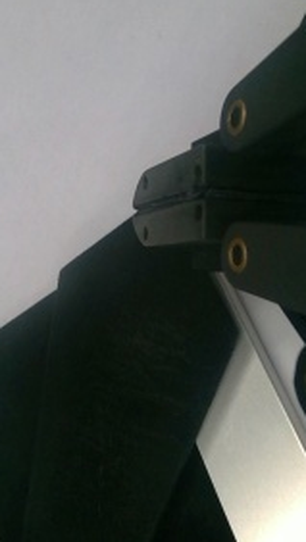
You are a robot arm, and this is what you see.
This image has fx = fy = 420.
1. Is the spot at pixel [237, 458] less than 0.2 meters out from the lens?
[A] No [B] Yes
B
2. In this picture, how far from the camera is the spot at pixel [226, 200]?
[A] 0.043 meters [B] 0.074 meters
B
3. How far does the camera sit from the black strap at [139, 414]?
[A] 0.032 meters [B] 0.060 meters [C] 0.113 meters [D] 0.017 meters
C
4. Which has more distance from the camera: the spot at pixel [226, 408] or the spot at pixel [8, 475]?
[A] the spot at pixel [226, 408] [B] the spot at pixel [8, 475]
B
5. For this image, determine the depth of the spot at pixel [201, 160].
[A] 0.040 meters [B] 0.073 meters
B
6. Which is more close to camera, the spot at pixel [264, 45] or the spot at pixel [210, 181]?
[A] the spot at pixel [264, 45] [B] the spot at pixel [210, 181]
B
